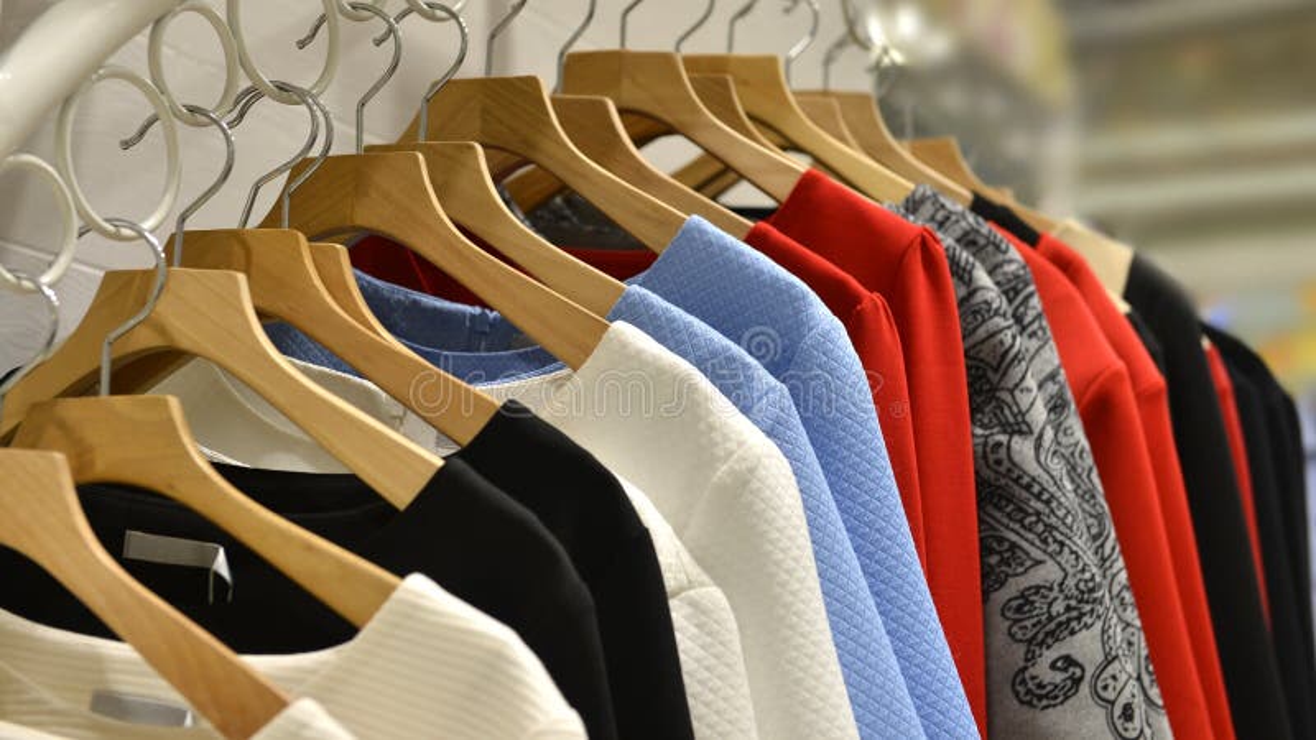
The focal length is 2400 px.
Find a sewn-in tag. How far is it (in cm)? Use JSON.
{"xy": [180, 556], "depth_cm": 142.1}
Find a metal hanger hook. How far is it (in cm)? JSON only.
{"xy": [145, 309], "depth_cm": 137.5}
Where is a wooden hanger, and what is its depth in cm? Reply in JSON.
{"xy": [201, 489], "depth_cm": 129.4}
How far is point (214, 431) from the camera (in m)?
1.618
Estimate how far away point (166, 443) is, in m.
1.309
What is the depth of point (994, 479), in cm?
173.1
